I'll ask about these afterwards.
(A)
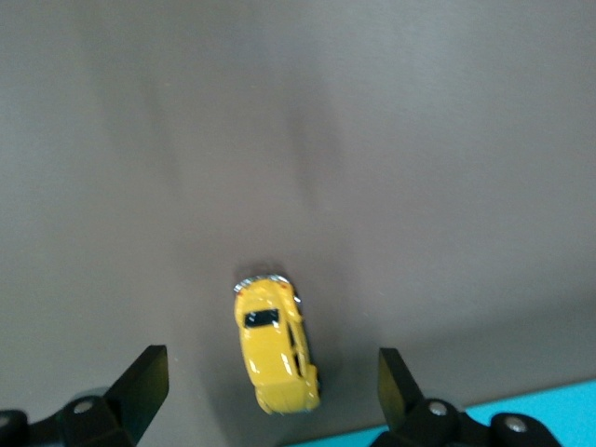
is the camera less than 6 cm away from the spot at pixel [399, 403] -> No
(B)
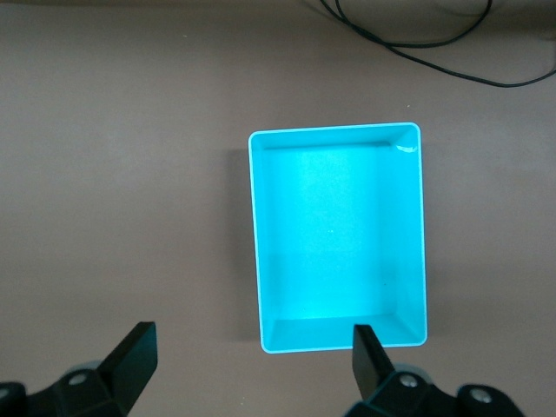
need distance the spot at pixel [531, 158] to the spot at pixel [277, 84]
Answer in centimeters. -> About 44.5 cm
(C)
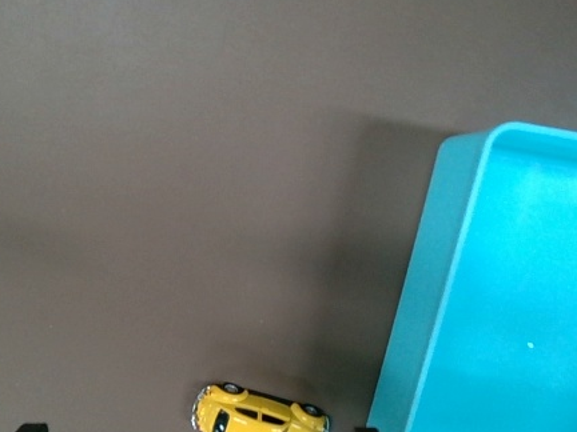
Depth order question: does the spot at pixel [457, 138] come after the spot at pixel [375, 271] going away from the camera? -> No
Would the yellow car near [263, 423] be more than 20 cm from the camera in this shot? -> Yes
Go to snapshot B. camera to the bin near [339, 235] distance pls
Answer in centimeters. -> About 57.1 cm
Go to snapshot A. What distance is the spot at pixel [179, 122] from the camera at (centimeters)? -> About 25.8 cm
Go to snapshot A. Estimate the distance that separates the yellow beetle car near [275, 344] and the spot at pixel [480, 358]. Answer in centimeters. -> About 14.9 cm
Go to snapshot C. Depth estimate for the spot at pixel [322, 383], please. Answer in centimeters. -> About 42.1 cm
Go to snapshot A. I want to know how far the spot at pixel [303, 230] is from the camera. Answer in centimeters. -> About 26.0 cm
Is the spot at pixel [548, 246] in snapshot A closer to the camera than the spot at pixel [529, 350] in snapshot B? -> Yes
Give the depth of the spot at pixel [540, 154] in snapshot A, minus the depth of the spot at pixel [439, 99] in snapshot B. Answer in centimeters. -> -33.0 cm
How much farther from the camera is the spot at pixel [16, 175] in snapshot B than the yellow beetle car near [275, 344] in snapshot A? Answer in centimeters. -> 33.1 cm
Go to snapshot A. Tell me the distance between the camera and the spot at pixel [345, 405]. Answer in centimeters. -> About 28.1 cm
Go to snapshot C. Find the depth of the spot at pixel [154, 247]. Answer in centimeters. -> About 39.2 cm
